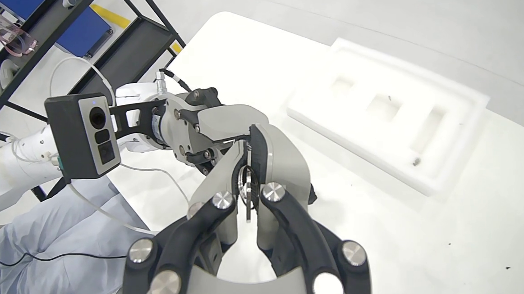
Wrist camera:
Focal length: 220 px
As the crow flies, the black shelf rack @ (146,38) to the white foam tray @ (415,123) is 1206 millimeters.
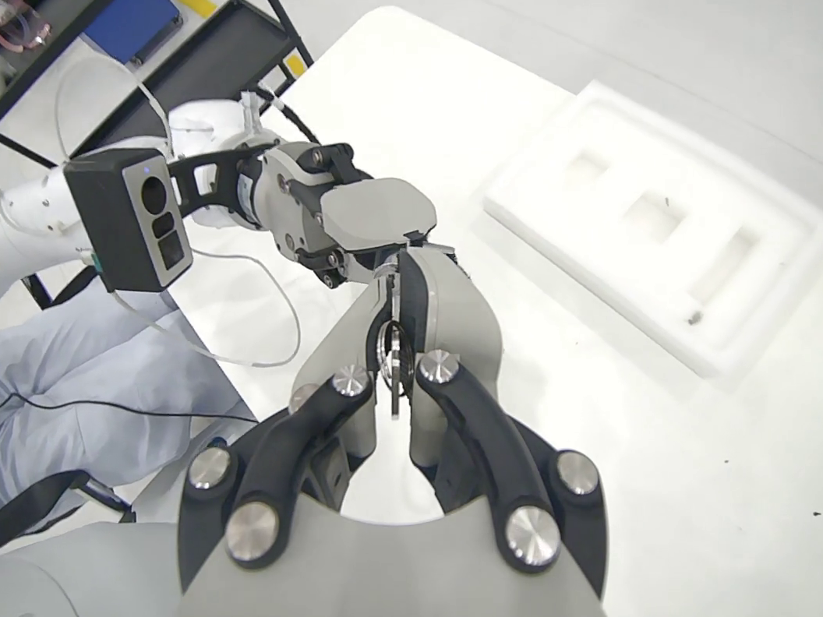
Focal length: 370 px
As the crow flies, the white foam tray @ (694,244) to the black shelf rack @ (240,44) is 1195 millimeters.
